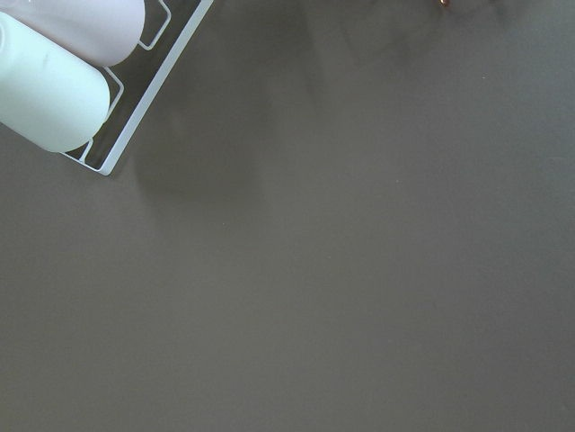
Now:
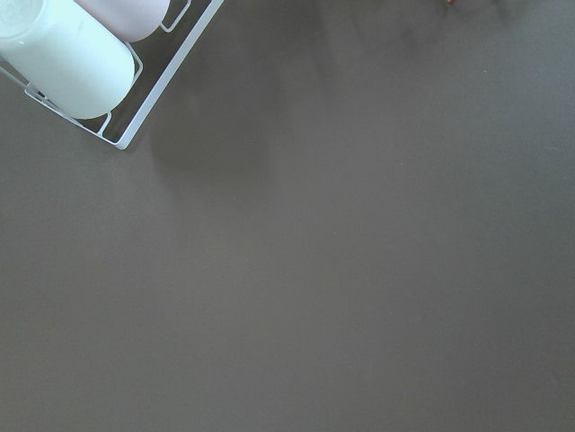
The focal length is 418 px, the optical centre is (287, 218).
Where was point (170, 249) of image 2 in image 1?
[159, 280]
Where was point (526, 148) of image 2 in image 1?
[529, 160]
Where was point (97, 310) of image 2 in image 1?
[87, 346]
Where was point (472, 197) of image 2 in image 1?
[473, 215]
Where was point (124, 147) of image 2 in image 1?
[108, 172]
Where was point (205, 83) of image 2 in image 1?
[189, 102]
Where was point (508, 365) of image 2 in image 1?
[516, 395]
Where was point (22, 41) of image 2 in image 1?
out of view
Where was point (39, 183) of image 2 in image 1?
[23, 213]
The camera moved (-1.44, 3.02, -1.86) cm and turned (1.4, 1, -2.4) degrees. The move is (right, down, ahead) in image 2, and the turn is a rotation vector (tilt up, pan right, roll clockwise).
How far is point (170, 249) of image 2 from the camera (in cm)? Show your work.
Match in image 1: (159, 280)
Lens distortion: small
Corrected for the turn = (159, 280) rotated by (-1.4, -1, 2.4) degrees = (148, 285)
Disparity in y = 285 - 249 = 36 px
Pixels from centre = 285 - 218 = 67 px
Depth = (focal length * move down - pixels from centre * move ahead) / disparity = (418 * 3.02 - 67 * (-1.86)) / 36 = (1262.36 - (-124.62)) / 36 = 1386.98 / 36 = 38.5 cm
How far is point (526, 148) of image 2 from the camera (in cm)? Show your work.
Match in image 1: (529, 160)
Lens distortion: small
Corrected for the turn = (529, 160) rotated by (-1.4, -1, 2.4) degrees = (521, 181)
Disparity in y = 181 - 148 = 33 px
Pixels from centre = 181 - 218 = -37 px
Depth = (focal length * move down - pixels from centre * move ahead) / disparity = (418 * 3.02 - (-37) * (-1.86)) / 33 = (1262.36 - 68.82) / 33 = 1193.54 / 33 = 36.2 cm
